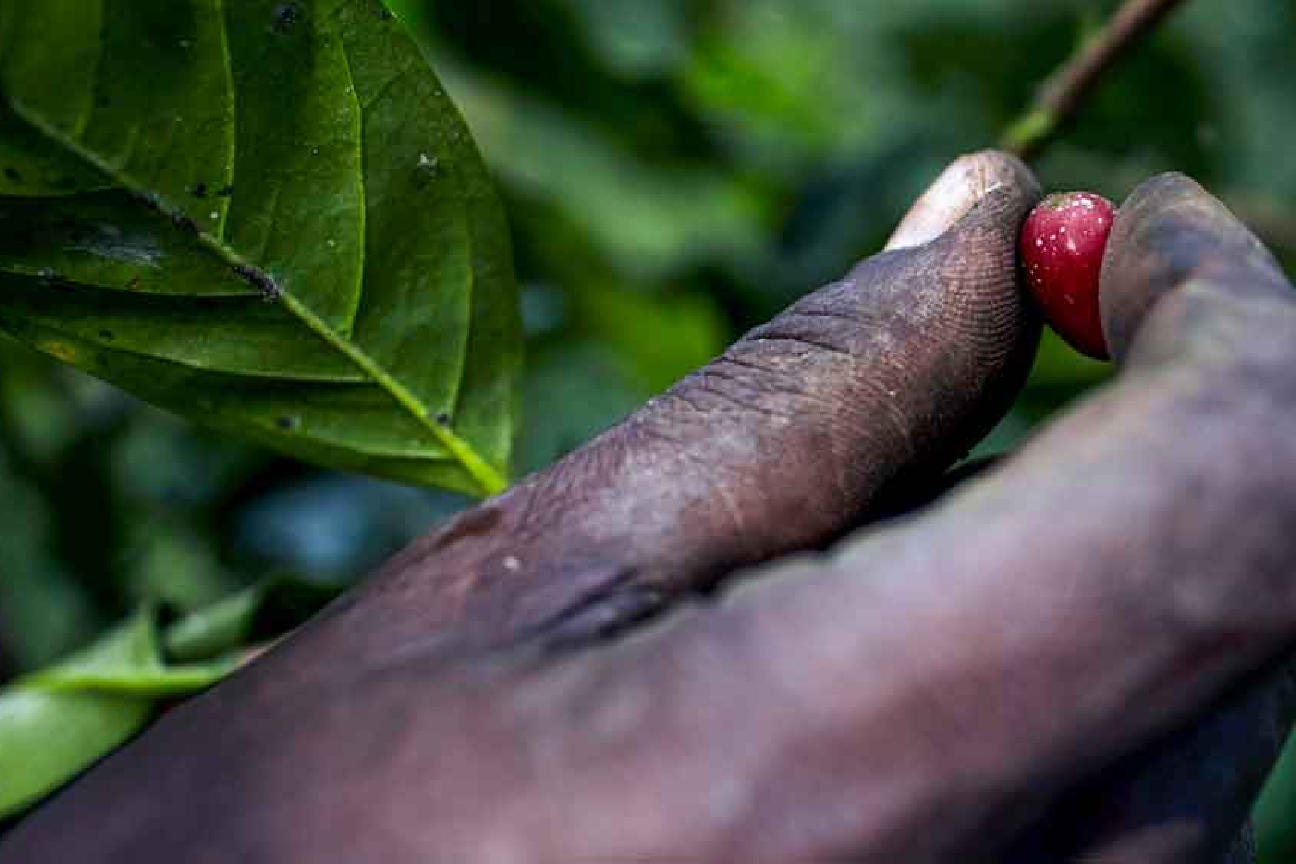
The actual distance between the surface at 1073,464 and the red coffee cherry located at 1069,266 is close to 43 millimetres.
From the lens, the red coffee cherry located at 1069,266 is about 220 millimetres away.
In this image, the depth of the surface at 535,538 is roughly 205 millimetres.
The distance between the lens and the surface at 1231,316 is 188 millimetres.
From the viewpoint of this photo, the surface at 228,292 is 227 millimetres away.
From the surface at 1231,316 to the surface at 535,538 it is 60 millimetres.
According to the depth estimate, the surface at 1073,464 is 179 millimetres from the camera.
